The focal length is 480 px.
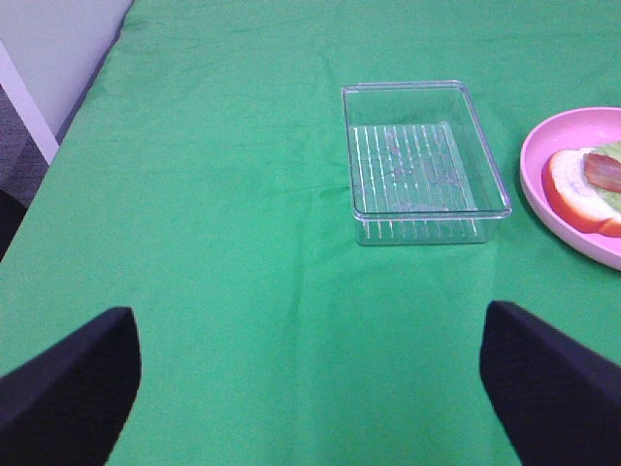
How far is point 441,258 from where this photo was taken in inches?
16.96

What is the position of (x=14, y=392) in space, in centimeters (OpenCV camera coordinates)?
(-4.8, 3.0, 7.9)

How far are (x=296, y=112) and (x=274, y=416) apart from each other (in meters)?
0.350

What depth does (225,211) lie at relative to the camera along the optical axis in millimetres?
473

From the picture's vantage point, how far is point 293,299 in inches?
16.01

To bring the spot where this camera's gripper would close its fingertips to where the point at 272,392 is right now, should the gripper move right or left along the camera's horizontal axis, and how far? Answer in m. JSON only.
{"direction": "left", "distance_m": 0.027}

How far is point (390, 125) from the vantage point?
552mm

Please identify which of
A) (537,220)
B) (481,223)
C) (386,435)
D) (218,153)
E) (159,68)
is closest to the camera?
(386,435)

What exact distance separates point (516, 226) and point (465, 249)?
58 mm

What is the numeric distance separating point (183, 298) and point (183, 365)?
0.195ft

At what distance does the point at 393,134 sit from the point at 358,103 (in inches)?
2.08

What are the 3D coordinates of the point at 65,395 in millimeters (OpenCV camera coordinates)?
(-44, 33, 87)

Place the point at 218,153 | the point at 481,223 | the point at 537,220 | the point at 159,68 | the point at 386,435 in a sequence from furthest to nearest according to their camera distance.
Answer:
the point at 159,68, the point at 218,153, the point at 537,220, the point at 481,223, the point at 386,435

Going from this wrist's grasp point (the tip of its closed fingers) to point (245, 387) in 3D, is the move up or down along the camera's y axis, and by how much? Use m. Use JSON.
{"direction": "down", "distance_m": 0.100}

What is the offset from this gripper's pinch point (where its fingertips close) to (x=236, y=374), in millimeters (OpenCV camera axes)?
(-55, 92, 246)

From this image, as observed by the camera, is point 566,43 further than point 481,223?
Yes

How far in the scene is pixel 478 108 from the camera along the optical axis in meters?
0.570

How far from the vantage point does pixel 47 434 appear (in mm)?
81

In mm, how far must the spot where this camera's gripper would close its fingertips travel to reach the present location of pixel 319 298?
289

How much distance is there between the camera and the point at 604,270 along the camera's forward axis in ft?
1.377

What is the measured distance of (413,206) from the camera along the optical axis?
470 mm

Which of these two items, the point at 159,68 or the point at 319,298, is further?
the point at 159,68

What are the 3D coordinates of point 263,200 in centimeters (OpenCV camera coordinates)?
(-4.6, -1.2, 48.1)

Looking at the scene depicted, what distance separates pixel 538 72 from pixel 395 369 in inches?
17.67

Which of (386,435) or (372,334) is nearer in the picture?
(386,435)

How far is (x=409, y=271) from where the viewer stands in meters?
0.423

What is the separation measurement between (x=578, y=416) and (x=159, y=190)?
1.507ft
